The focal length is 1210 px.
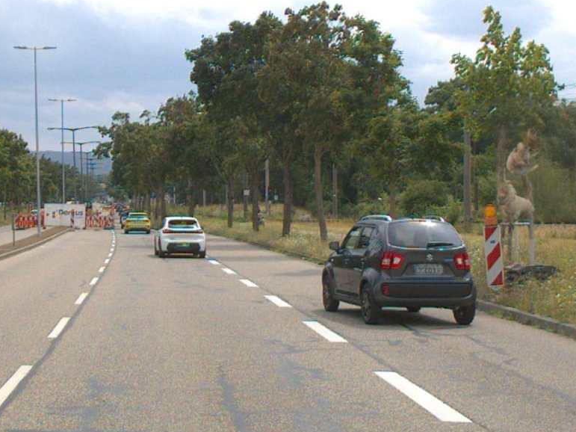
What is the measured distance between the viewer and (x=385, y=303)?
17.7 m

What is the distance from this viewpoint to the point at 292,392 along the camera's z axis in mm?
10881

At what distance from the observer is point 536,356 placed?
14322 mm

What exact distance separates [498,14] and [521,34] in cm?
63

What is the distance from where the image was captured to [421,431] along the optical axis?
9.21m

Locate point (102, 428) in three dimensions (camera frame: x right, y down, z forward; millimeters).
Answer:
(-1382, 1514, 8932)

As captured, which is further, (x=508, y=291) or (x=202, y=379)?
(x=508, y=291)

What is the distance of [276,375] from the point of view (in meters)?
12.1

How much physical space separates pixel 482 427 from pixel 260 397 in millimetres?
2078

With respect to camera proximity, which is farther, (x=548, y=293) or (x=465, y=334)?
(x=548, y=293)

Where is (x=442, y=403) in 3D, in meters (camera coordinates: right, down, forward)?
(1.33, 1.54, 10.54)

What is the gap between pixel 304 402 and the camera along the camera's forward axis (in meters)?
10.4

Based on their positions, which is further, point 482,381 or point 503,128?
point 503,128

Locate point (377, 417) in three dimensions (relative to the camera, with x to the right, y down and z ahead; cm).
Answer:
(71, 153, 971)

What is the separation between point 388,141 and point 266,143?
3545 centimetres

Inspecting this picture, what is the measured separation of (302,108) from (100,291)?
85.4 ft

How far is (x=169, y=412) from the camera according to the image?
9724 mm

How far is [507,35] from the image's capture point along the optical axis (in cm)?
2524

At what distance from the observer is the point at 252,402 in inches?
409

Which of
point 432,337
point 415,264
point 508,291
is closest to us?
point 432,337

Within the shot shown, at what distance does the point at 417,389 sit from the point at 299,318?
7593 millimetres

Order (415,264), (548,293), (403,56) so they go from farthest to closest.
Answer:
(403,56) > (548,293) > (415,264)

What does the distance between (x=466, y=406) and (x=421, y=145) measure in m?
24.9
